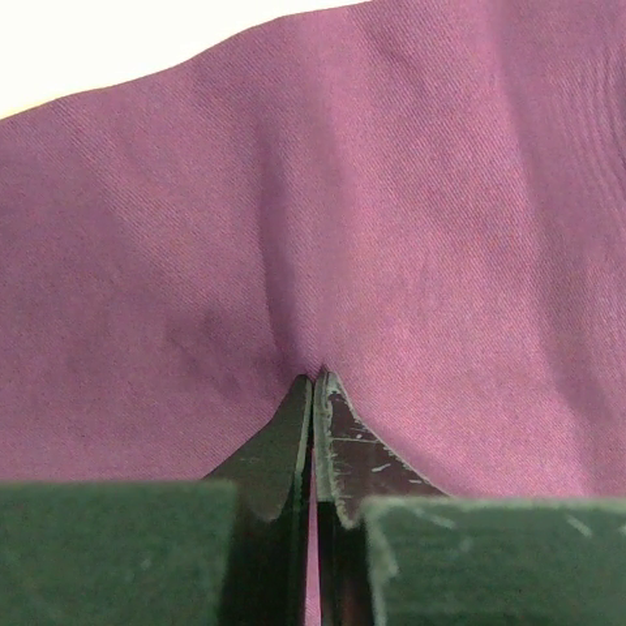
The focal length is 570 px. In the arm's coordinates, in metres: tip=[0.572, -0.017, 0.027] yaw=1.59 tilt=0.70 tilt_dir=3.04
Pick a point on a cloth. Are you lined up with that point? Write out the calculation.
Cloth: pixel (356, 198)
Spot straight below the gripper: (308, 381)
Error right in the image ≈ 0.012 m
Error up in the image ≈ 0.048 m
Image right, in the arm's axes = (cos(yaw), sin(yaw)) = (cos(1.59), sin(1.59)) = (-0.019, 1.000)
Image up, in the arm's axes = (-sin(yaw), cos(yaw)) = (-1.000, -0.019)
Move = error right * image right + error up * image up = 0.012 * (-0.019, 1.000) + 0.048 * (-1.000, -0.019) = (-0.048, 0.011) m
Goal = tip + move = (0.572, -0.017) + (-0.048, 0.011) = (0.524, -0.006) m
Distance to move = sqrt((-0.048)^2 + 0.011^2) = 0.049 m
Lined up (within 0.02 m)? 0.049 >= 0.02, so no
